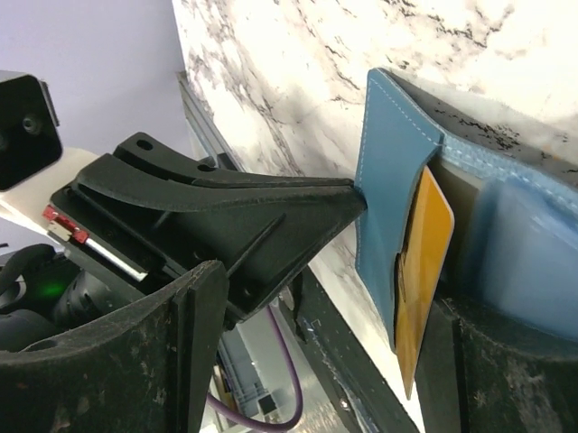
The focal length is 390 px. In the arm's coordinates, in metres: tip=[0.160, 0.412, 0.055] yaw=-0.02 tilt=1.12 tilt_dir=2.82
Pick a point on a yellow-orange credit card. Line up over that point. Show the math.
Yellow-orange credit card: pixel (433, 220)
Going straight down, the gripper lands at: (381, 244)
Error right in the picture ≈ 0.034 m
Error up in the picture ≈ 0.036 m
Picture right, in the arm's axes = (cos(yaw), sin(yaw)) = (cos(-0.02), sin(-0.02)) = (1.000, -0.020)
Picture up, in the arm's axes = (-sin(yaw), cos(yaw)) = (0.020, 1.000)
Move = error right × picture right + error up × picture up = 0.034 × (1.000, -0.020) + 0.036 × (0.020, 1.000) = (0.035, 0.035) m
Goal = tip + move = (0.160, 0.412) + (0.035, 0.035) = (0.195, 0.447) m
Distance to move = √(0.035² + 0.035²) = 0.049 m
Lined up already (within 0.02 m)? 0.049 ≥ 0.02, so no
